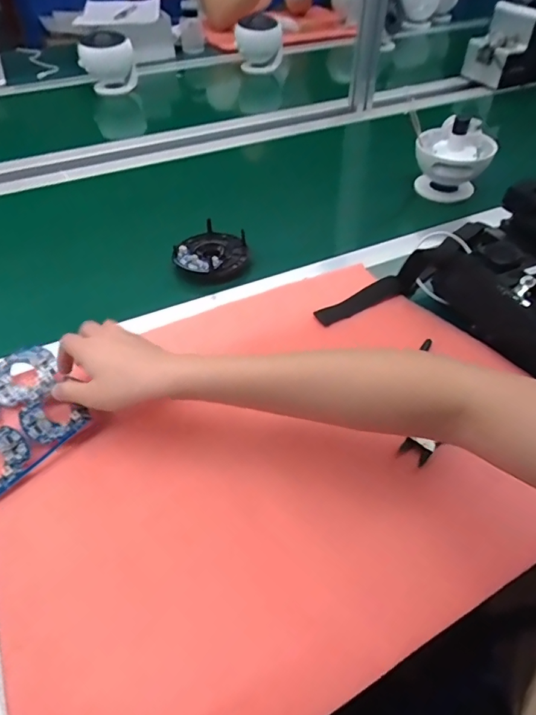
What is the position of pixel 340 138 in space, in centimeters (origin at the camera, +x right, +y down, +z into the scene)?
(17.4, -52.7, 110.5)

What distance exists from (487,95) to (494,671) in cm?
128.2

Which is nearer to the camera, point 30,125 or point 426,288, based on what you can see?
point 426,288

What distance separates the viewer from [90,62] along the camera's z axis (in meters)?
1.088

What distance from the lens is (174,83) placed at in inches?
49.97

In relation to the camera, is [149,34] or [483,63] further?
[149,34]

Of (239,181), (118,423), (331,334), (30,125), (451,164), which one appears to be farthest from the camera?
(239,181)

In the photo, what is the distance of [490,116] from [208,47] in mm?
880

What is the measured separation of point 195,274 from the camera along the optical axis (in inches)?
23.59

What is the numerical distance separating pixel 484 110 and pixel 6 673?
4.915 feet

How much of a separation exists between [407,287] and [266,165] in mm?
931

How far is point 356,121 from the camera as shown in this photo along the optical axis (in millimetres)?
1026

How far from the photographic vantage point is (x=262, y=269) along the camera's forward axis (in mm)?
1679

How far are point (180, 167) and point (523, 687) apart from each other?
1431 millimetres

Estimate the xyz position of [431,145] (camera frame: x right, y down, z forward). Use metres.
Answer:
(0.270, -0.350, 0.757)

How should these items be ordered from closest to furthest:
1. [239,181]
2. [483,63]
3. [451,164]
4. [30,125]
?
[451,164] → [483,63] → [30,125] → [239,181]

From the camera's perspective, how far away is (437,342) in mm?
499

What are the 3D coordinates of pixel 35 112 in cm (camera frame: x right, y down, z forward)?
(-61.7, -65.0, 121.6)

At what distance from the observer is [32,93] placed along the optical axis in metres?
1.173

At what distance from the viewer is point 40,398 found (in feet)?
1.450

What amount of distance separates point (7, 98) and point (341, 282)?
114.3 cm

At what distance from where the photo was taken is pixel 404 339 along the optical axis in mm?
506

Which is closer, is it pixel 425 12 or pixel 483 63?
pixel 483 63
